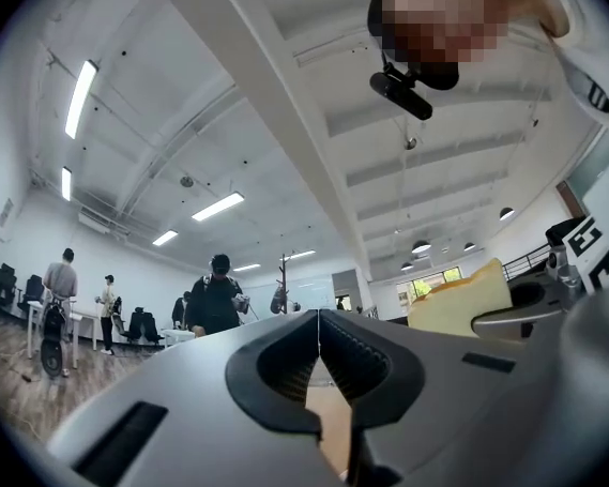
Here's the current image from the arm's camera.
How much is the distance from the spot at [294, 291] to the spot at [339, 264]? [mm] Approximately 1883 mm
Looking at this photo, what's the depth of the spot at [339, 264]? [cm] Approximately 555.4 cm
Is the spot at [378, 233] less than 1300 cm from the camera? Yes
